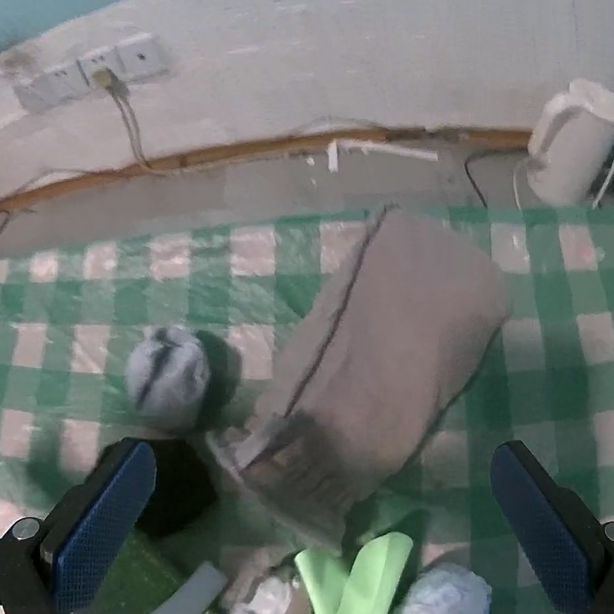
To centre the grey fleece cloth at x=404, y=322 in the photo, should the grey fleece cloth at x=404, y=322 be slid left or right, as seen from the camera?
Left.

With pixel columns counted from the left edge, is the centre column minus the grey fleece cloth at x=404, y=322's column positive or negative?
Negative.

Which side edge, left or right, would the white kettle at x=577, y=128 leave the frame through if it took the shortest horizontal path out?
Right.

